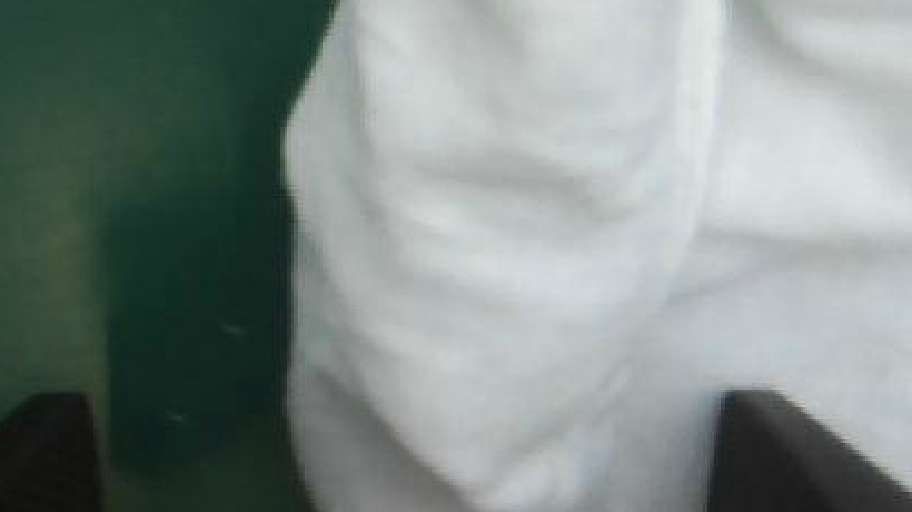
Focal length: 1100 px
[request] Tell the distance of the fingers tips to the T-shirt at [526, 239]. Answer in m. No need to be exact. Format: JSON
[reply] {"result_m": 0.05}
